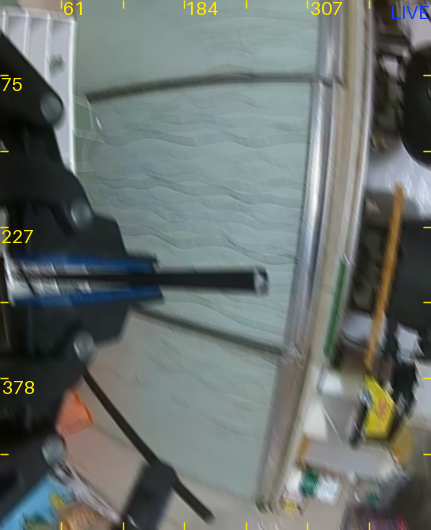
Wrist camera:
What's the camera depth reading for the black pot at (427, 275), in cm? 61.5 centimetres
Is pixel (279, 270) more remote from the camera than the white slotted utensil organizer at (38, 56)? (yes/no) yes
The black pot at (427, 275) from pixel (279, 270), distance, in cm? 35.8 centimetres
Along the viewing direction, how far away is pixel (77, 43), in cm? 64.7 centimetres
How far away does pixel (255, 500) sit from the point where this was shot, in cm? 66.0 centimetres
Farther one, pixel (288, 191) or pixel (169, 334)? pixel (169, 334)
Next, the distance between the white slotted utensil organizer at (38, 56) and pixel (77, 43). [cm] 68.3 centimetres
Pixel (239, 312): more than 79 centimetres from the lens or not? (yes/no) no
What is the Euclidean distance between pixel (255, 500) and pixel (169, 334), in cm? 46.5 centimetres
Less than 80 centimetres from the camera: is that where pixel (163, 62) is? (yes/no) yes
